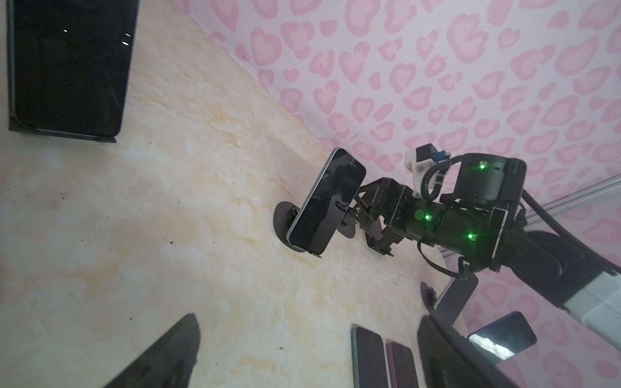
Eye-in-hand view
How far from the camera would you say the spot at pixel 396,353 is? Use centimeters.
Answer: 42.1cm
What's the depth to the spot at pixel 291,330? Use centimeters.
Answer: 30.7cm
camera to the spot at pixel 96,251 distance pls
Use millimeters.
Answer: 208mm
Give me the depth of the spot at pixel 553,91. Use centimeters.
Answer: 55.6cm
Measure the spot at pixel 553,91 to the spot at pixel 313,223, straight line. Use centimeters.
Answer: 65.4cm
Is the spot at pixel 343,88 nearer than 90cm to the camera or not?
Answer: yes
